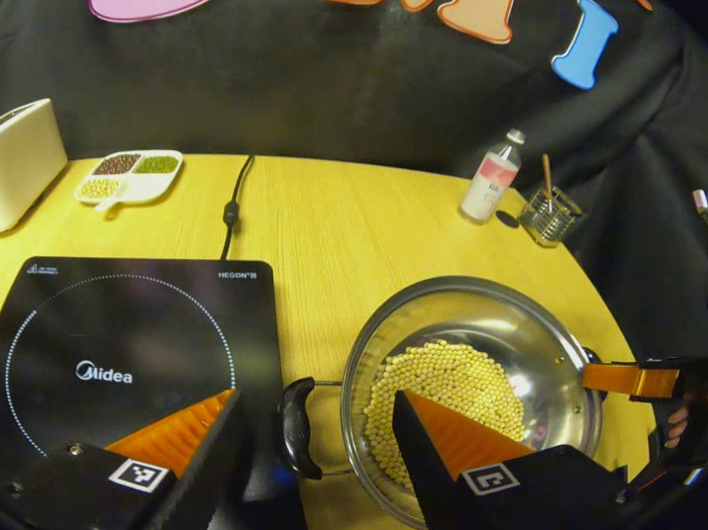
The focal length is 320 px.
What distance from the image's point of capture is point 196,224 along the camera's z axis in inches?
13.43

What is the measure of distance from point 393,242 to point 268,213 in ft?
0.54

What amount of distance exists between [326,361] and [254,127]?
1.334 feet

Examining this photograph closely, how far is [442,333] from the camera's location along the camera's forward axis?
0.905 ft

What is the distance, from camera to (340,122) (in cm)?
46.4

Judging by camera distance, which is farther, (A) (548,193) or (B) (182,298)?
(A) (548,193)

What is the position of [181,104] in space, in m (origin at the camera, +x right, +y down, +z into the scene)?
(-0.254, -0.281, 0.370)

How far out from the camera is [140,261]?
23.0 cm

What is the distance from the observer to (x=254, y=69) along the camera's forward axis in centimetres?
35.7

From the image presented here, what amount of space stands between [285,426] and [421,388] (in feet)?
0.42

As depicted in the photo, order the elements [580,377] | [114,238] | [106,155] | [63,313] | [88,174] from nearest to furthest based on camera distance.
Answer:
1. [63,313]
2. [580,377]
3. [114,238]
4. [88,174]
5. [106,155]

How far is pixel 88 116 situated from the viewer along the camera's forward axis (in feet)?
1.05

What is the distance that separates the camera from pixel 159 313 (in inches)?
7.98

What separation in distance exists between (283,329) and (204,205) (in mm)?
223

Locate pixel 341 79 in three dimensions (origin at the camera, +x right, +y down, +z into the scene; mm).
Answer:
(-12, -315, 399)

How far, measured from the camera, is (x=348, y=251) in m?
0.37

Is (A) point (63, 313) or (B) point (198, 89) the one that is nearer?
(A) point (63, 313)

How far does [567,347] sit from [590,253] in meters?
0.77

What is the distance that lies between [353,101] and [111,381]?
19.70 inches

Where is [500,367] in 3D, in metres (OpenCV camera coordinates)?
(0.144, 0.111, 0.270)

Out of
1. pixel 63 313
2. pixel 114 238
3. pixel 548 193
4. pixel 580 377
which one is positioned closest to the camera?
pixel 63 313

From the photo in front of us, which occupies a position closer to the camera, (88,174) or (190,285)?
(190,285)

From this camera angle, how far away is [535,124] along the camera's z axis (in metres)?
0.52
